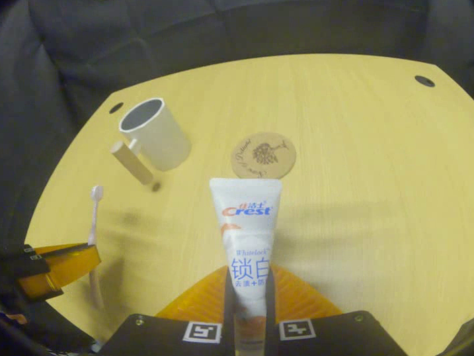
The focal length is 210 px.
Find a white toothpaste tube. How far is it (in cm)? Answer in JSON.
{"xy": [244, 197], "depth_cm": 11.2}
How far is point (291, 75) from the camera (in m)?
0.424
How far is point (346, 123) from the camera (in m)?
0.306
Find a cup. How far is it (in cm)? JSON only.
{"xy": [151, 129], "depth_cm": 25.5}
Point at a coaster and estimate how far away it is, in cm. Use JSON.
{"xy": [265, 152], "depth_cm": 30.7}
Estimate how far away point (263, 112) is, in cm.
36.3
